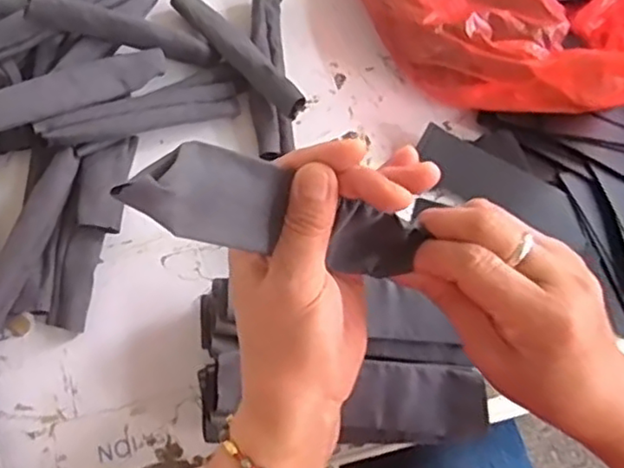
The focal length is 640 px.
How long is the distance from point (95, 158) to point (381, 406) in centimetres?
30.9

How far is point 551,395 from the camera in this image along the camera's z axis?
0.333 meters

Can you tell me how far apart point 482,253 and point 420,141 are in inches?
11.85

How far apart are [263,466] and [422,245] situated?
0.130 metres

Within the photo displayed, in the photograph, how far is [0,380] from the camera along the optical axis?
19.58 inches

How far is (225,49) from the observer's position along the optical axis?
0.586 meters

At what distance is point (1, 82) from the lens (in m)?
0.551

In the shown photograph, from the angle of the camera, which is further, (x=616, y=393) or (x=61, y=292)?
(x=61, y=292)

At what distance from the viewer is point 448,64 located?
0.594 m

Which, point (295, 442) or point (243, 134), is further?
point (243, 134)

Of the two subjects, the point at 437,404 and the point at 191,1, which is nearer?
the point at 437,404

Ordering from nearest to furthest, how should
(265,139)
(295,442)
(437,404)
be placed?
(295,442) < (437,404) < (265,139)

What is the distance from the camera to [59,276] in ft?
1.663

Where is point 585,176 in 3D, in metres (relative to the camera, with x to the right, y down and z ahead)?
(0.232, -0.053, 0.608)

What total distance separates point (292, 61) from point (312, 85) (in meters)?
0.034

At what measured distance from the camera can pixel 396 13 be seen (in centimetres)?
60.2

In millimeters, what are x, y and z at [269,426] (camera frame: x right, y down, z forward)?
(-21, 89, 312)

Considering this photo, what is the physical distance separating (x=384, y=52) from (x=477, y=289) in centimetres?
38.8

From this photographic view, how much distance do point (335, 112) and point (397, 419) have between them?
0.931 ft

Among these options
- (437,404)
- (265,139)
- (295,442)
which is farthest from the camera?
(265,139)

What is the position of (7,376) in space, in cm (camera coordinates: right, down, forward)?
(-24.8, 11.7, 49.9)

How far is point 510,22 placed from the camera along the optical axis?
586 millimetres

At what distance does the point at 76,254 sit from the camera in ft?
1.692
